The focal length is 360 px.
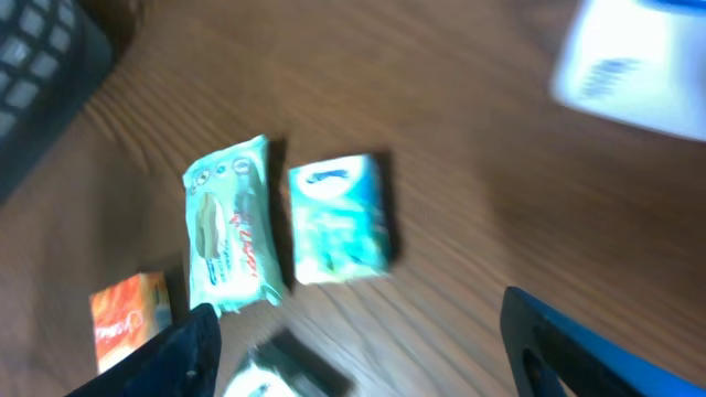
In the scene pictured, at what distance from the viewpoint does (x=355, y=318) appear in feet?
0.744

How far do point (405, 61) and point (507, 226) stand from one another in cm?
13.3

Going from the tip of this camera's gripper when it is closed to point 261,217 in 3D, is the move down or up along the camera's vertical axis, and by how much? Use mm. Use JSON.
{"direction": "up", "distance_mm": 21}

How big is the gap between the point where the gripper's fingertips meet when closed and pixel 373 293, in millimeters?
135

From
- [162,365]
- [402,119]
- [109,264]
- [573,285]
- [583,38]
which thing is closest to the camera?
[162,365]

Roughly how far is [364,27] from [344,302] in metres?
0.202

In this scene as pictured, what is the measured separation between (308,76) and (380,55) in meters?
0.058

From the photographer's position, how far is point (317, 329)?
0.234 m

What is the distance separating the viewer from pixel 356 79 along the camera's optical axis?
263 millimetres

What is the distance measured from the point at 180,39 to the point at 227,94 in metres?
0.095

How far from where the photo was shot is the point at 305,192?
0.726ft

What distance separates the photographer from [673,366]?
0.555 ft

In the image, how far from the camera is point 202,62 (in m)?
0.324

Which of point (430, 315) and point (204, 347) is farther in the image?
point (430, 315)

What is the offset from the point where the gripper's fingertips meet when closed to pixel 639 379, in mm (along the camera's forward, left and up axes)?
(-40, -45, 6)

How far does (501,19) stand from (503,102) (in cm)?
5.9

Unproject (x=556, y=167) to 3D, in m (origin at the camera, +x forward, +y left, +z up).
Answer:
(0.205, -0.119, 0.017)

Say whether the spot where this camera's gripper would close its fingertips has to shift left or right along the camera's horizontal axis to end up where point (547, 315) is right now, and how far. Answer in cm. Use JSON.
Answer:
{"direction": "right", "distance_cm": 4.3}

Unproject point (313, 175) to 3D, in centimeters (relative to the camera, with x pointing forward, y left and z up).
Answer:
(22.1, 2.2, 1.3)

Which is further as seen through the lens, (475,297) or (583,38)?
(475,297)

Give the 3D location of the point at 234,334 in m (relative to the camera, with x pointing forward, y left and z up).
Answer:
(0.254, 0.082, -0.098)

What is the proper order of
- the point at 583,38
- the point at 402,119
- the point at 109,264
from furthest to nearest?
1. the point at 109,264
2. the point at 402,119
3. the point at 583,38

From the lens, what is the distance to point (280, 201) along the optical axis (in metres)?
0.264

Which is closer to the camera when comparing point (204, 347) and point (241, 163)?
point (204, 347)

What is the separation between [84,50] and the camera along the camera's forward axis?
0.341 m

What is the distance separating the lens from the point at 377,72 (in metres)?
0.259

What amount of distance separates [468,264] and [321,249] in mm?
87
